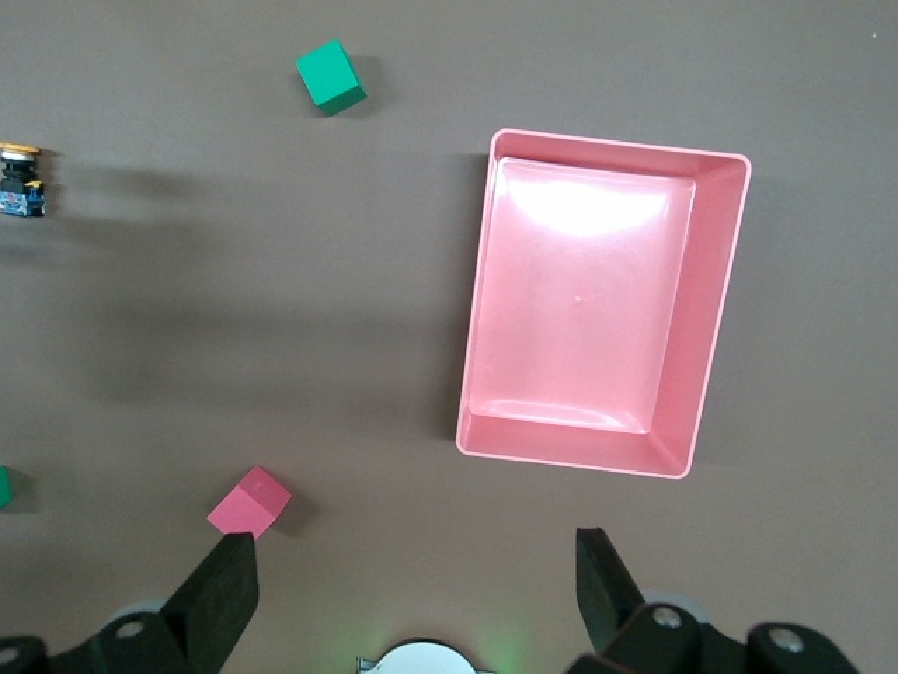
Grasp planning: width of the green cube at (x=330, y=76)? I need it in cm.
approx. 5.3 cm
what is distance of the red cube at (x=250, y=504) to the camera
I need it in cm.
approx. 62.9 cm
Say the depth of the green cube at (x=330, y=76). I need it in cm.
approx. 54.1 cm
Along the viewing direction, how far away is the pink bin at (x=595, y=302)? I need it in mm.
approx. 620 mm
